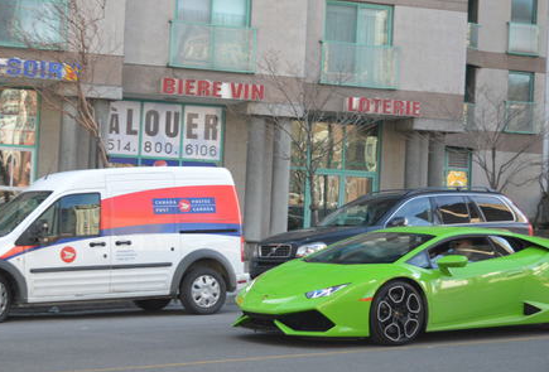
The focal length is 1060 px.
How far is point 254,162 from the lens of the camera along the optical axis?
29015 mm

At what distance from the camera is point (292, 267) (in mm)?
11982

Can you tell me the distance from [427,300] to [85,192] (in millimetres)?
5676

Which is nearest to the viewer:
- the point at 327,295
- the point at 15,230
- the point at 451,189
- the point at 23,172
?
the point at 327,295

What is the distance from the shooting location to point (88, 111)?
23094mm

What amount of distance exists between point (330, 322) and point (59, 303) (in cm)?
517

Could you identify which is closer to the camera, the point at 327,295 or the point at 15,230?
the point at 327,295

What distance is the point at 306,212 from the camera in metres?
31.0

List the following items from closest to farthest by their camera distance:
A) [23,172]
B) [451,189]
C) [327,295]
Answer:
[327,295], [451,189], [23,172]

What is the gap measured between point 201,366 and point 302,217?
21398 mm

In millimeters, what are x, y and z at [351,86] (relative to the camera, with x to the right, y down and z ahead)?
(2138, -2769, 29538)

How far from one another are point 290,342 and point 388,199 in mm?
5704

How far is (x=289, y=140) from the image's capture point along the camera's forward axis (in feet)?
97.2

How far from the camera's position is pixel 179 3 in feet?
91.8

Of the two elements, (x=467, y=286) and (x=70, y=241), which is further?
(x=70, y=241)

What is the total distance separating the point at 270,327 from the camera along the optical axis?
37.3 ft

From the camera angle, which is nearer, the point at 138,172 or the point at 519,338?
the point at 519,338

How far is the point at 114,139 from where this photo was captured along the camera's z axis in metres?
28.7

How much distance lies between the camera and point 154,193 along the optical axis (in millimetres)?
15436

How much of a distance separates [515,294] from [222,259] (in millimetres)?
5096

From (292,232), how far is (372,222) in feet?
4.73

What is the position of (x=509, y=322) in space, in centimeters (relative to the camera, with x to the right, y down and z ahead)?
(265, 154, 1200)

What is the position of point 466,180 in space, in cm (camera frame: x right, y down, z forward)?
(669, -18, 3713)
